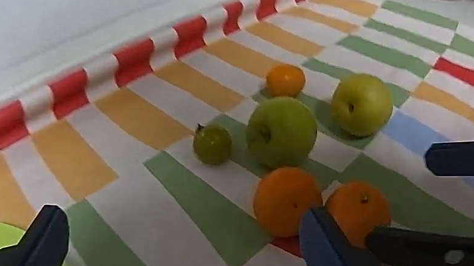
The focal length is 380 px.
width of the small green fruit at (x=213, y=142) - 1 in
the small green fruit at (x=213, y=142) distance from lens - 10 in
